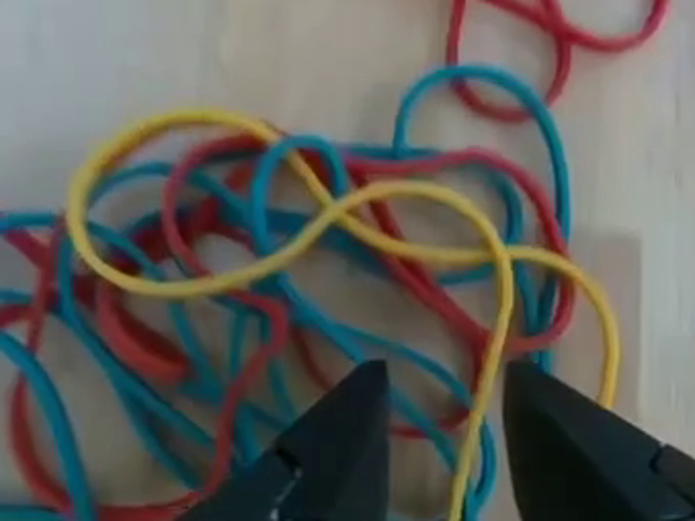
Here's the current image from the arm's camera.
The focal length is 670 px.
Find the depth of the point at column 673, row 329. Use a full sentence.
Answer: Relative to the camera, the point at column 673, row 329 sits at a depth of 0.129 m.
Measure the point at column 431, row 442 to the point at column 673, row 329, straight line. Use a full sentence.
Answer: The 3D distance between the point at column 431, row 442 and the point at column 673, row 329 comes to 0.055 m.
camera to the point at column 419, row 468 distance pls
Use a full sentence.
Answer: The distance between the camera and the point at column 419, row 468 comes out to 0.120 m.
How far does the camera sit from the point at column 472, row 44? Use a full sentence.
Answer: By my estimate, the point at column 472, row 44 is 0.134 m from the camera.
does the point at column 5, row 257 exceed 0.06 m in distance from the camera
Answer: yes
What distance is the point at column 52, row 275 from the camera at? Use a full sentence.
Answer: Along the camera's viewing axis, the point at column 52, row 275 is 0.117 m out.
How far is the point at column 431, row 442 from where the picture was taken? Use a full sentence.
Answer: The distance between the lens and the point at column 431, row 442 is 0.121 m.
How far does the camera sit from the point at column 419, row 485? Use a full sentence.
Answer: Looking through the camera, the point at column 419, row 485 is about 0.119 m away.
